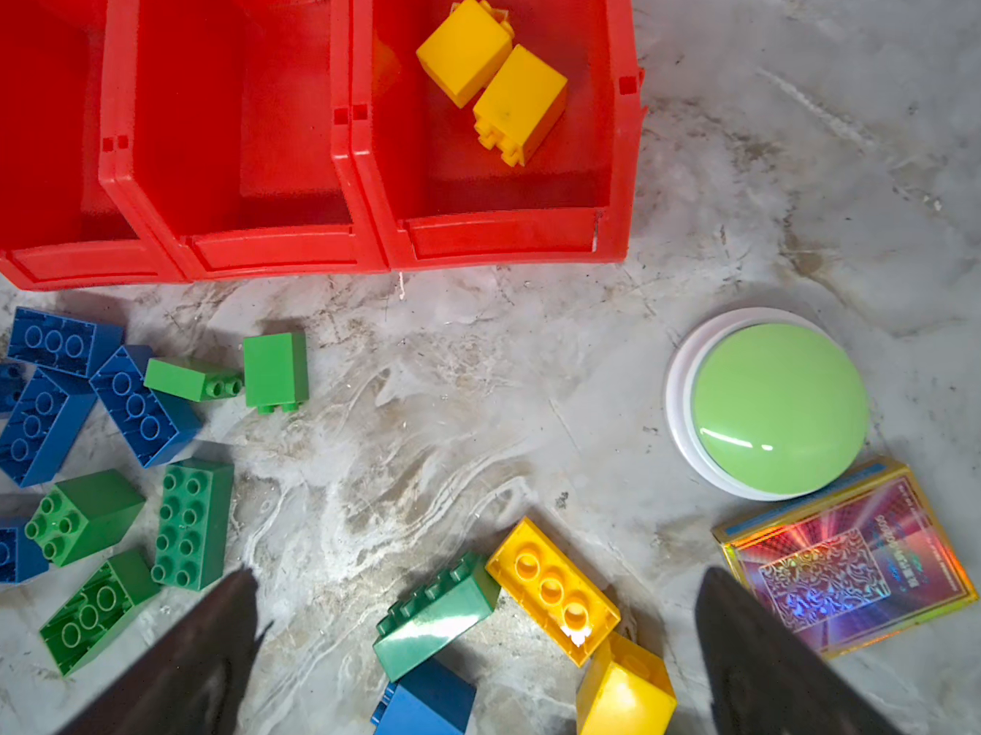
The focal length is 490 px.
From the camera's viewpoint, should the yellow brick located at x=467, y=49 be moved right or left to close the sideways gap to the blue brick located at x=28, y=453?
left
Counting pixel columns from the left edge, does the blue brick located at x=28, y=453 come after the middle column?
no
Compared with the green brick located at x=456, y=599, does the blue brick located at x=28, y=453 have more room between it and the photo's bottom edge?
yes
